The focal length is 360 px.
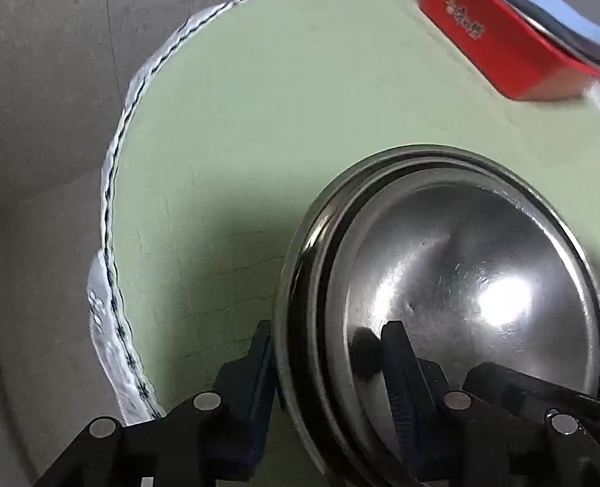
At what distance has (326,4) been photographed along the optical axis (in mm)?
289

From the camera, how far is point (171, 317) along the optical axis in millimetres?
147

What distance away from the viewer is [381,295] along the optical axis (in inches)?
5.14

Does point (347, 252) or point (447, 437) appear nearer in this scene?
point (447, 437)

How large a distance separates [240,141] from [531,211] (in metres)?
0.157

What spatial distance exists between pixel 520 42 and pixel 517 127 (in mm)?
81

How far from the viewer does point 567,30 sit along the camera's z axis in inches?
8.33

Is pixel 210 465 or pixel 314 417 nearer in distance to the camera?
pixel 210 465

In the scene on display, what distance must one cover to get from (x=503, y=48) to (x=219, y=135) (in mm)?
272

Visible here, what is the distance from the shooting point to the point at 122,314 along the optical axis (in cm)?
14.2

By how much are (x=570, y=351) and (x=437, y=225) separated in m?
0.099

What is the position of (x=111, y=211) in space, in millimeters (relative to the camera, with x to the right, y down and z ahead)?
(-93, -15, 161)

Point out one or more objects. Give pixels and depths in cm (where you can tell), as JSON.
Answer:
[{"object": "counter", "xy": [269, 77], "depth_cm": 22.3}, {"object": "round plate", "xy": [538, 7]}]

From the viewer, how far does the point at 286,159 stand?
0.639 ft

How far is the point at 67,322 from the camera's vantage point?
931mm

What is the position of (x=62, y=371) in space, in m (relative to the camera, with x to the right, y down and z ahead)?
(-0.722, 0.385, 0.866)

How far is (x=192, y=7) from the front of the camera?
2.038 feet
